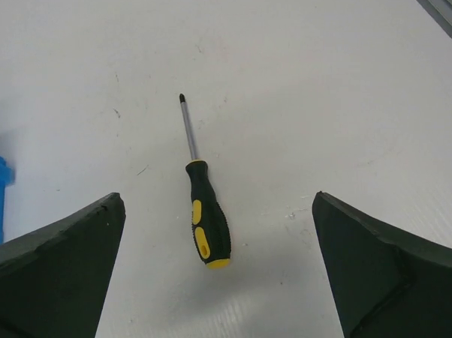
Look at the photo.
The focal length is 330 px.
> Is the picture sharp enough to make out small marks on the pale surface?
Yes, fairly sharp
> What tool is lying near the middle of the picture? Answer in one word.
Screwdriver
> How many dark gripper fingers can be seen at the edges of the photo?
Two gripper fingers
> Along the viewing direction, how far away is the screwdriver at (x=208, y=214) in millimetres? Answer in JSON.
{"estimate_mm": 234}
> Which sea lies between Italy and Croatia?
The Adriatic Sea lies between Italy and Croatia.
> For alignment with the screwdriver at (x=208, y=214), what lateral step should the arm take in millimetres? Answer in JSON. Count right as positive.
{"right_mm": -9}
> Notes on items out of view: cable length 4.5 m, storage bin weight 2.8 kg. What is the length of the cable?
4.5 m
